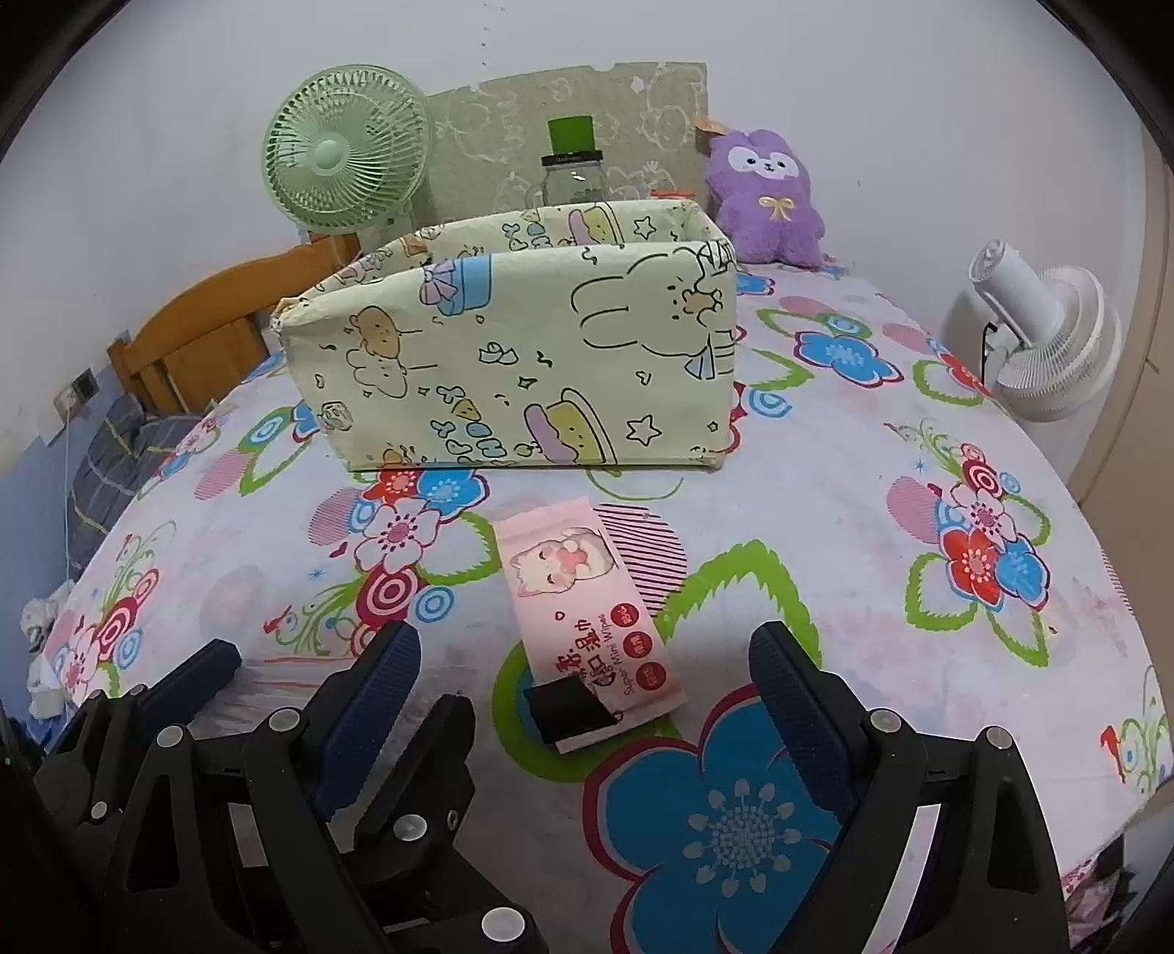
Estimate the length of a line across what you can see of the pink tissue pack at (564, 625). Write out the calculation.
Real size ≈ 3.9 cm
Edges: (523, 640), (641, 599)
Size in the image = √((641 - 523)² + (640 - 599)²) = 125 px
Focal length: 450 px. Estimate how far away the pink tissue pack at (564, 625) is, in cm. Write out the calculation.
Distance = focal length · real size / size in the image = 450 · 3.9 / 125 = 14.0 cm
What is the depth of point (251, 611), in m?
0.16
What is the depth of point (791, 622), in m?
0.14
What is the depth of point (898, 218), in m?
0.47
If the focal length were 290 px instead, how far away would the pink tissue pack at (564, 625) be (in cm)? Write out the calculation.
Distance = focal length · real size / size in the image = 290 · 3.9 / 125 = 9.0 cm
